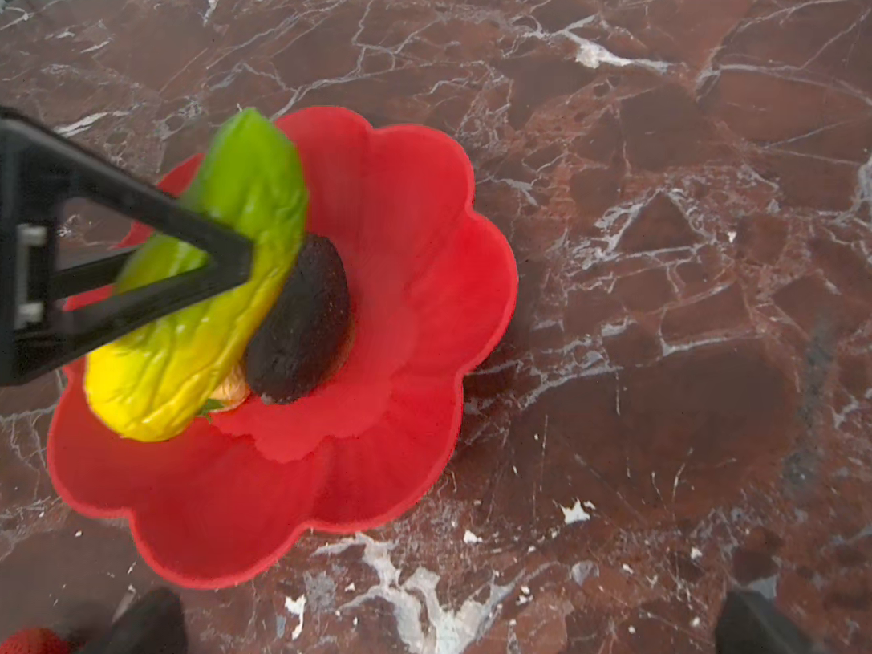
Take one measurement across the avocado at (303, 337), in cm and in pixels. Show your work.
Physical size: about 8.0 cm
Endpoints: (269, 401), (343, 263)
Size in pixels = sqrt((343 - 269)^2 + (401 - 263)^2) = 157 px
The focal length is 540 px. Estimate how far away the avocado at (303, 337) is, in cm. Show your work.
Distance = focal length * physical size / size in pixels = 540 * 8.0 / 157 = 27.5 cm
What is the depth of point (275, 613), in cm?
26.0
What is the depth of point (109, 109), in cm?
48.6
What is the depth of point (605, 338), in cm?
28.8
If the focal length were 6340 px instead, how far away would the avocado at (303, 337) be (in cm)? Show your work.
Distance = focal length * physical size / size in pixels = 6340 * 8.0 / 157 = 323.1 cm
